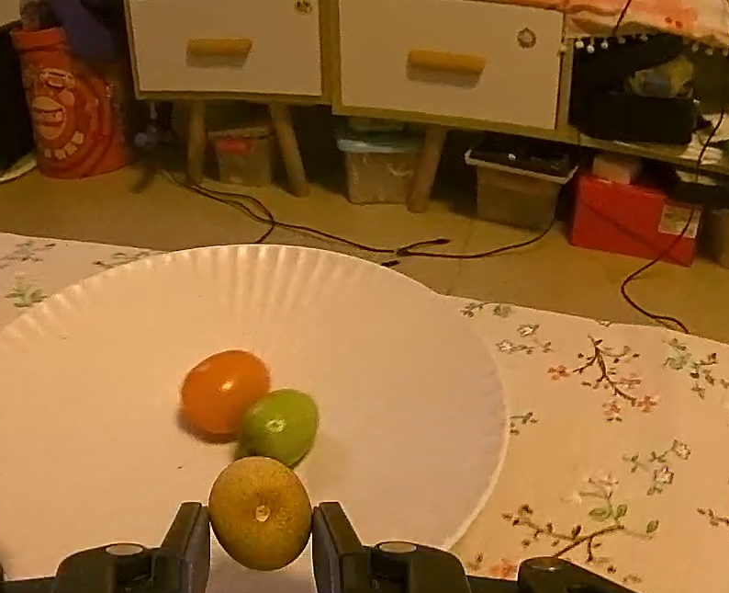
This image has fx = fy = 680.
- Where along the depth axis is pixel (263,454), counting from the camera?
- About 0.243 metres.
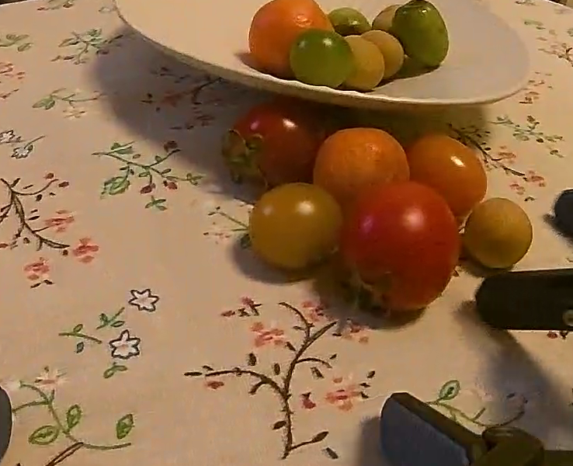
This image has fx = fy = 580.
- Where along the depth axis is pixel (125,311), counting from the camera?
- About 0.170 metres.
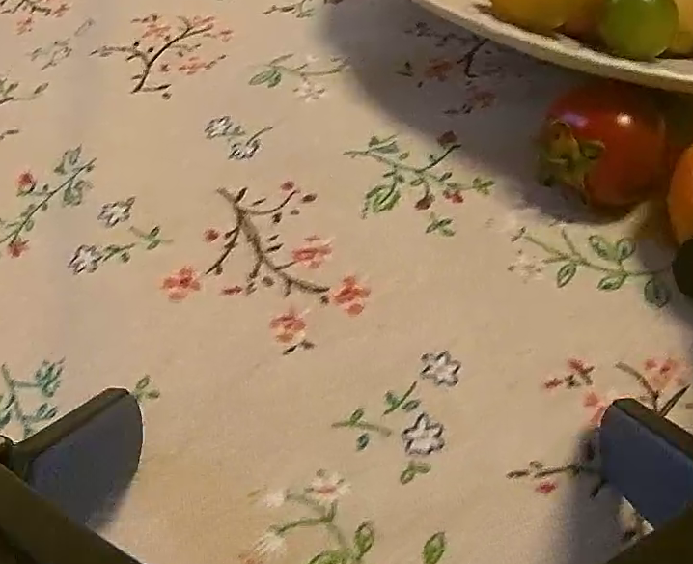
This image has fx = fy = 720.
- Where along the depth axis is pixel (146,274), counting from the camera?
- About 0.188 metres.
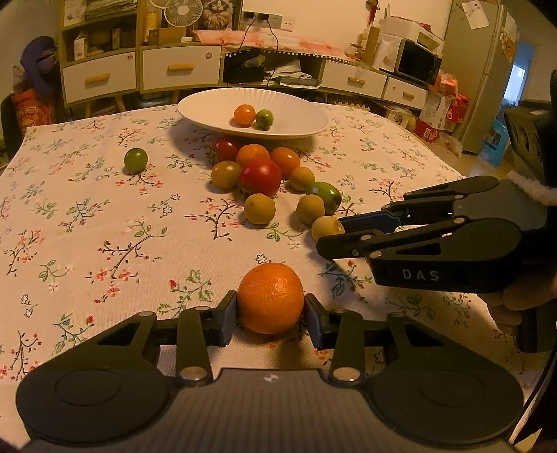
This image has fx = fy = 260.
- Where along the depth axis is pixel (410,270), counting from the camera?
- About 0.110 metres.
